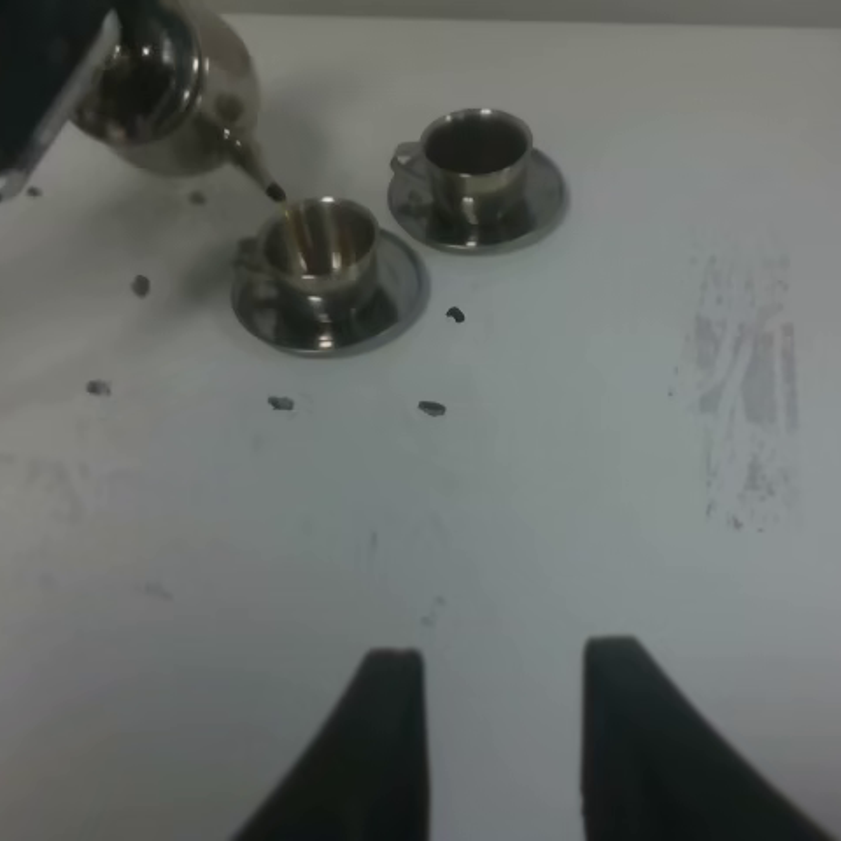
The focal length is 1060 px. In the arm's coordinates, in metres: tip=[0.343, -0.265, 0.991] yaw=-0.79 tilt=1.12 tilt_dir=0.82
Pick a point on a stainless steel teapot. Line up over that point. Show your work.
Stainless steel teapot: at (165, 72)
Spot straight below the gripper: below the picture
Error right in the picture ~ -0.113 m
Error up in the picture ~ 0.318 m
Picture right, in the arm's axes = (cos(yaw), sin(yaw)) = (cos(-0.79), sin(-0.79)) = (0.704, -0.710)
Picture up, in the arm's axes = (-sin(yaw), cos(yaw)) = (0.710, 0.704)
Move = error right * picture right + error up * picture up = -0.113 * (0.704, -0.710) + 0.318 * (0.710, 0.704) = (0.146, 0.304) m
Goal = tip + move = (0.343, -0.265) + (0.146, 0.304) = (0.489, 0.039) m
Length of the move = sqrt(0.146**2 + 0.304**2) = 0.337 m
Lined up to begin with (within 0.02 m)? 0.337 >= 0.02, so no
